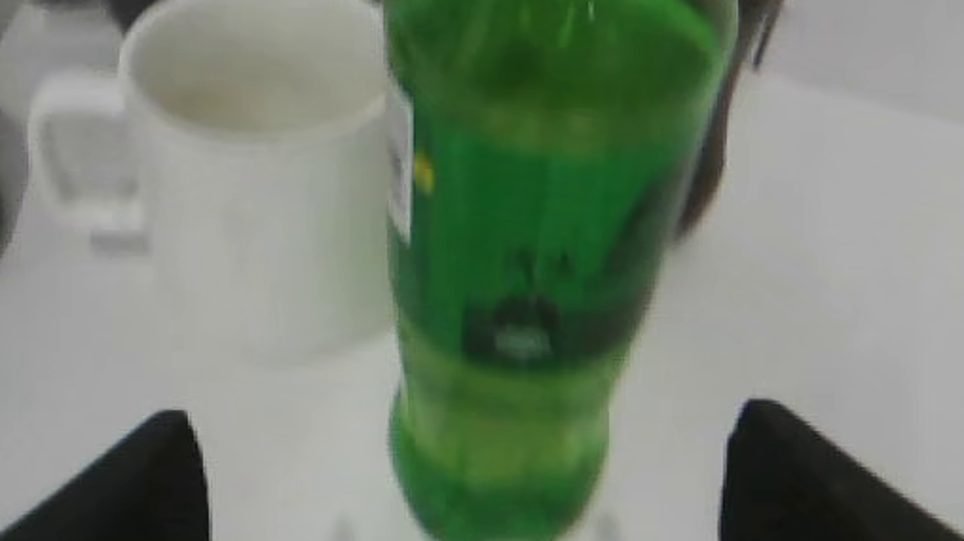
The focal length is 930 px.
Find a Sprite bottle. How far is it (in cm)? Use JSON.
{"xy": [536, 228], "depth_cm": 14.8}
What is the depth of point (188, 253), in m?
0.255
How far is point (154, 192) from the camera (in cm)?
24.7
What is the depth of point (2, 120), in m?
0.343
